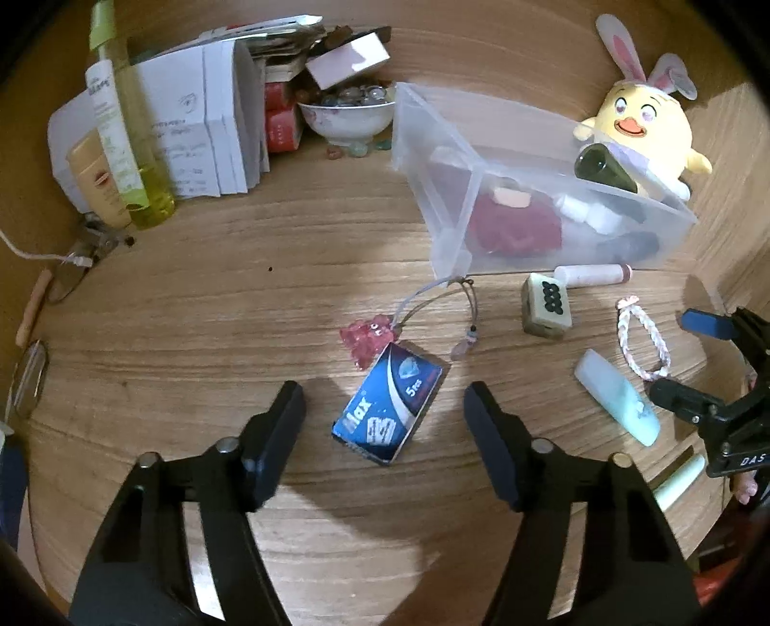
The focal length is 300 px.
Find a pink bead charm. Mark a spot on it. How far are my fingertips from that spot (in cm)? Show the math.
Where the fingertips would meet: at (384, 388), depth ~ 13.1 cm
Pink bead charm: at (364, 340), depth ~ 13.8 cm
Ahead = object depth - fingertip depth = 13.8 - 13.1 = 0.7 cm
Right of the fingertips ~ -0.9 cm
Down from the fingertips ~ -2.1 cm
Straight-line distance = sqrt(ahead**2 + right**2 + down**2) = sqrt(0.7**2 + (-0.9)**2 + (-2.1)**2) = 2.4 cm
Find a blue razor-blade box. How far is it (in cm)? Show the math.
Location: (390, 410)
Edges: (362, 382), (420, 422)
Size in the image = sqrt((420 - 362)**2 + (422 - 382)**2) = 70 px
Actual size ~ 2.9 cm
Depth = focal length * actual size / size in the image = 300 * 2.9 / 70 = 12.4 cm
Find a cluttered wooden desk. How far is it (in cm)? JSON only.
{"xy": [193, 313], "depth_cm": 14.5}
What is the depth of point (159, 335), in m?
0.14
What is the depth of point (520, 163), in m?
0.27
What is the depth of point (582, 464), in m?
0.06
